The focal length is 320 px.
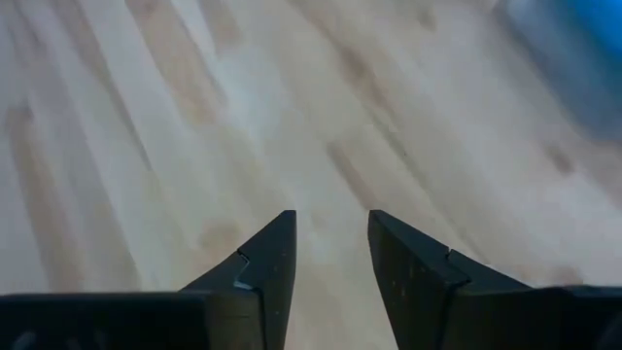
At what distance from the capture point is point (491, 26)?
243 millimetres

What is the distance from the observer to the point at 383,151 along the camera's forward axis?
23.6 cm

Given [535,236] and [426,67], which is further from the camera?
[426,67]

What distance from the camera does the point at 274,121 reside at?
0.849 ft

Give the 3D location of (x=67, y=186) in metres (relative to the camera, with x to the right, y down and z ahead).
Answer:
(-0.218, 0.009, 0.282)

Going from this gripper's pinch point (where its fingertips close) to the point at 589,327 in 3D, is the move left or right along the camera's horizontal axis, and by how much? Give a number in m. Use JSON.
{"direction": "right", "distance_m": 0.021}

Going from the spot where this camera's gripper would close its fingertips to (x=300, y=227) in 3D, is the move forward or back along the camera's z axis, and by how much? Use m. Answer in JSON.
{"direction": "forward", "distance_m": 0.124}

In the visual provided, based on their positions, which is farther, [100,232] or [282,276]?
[100,232]

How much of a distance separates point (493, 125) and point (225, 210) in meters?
0.208

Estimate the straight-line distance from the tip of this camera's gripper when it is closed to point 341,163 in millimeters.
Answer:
134

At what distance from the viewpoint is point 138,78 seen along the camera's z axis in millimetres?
297

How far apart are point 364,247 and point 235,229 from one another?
0.098m

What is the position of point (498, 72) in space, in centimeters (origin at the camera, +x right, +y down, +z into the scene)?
(14.0, -7.7, 23.4)

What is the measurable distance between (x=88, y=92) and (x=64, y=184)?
91mm

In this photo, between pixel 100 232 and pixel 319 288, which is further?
pixel 100 232

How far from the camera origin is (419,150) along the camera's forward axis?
23.1 centimetres

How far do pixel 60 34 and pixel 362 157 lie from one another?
34.3 cm

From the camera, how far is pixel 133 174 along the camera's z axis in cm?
27.2

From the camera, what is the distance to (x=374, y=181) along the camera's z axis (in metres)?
0.232

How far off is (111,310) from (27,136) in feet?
1.232

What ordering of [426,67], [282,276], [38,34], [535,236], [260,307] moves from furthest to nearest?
[38,34], [426,67], [535,236], [282,276], [260,307]

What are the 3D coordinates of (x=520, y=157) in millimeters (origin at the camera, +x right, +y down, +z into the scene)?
(145, -12, 217)

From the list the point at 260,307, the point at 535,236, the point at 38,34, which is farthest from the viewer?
the point at 38,34

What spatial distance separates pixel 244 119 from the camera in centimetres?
26.4

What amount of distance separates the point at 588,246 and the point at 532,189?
0.151 ft

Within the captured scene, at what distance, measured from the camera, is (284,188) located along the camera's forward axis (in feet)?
0.799

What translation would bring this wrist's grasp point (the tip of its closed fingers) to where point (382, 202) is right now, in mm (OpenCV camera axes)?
(41, 1, 118)
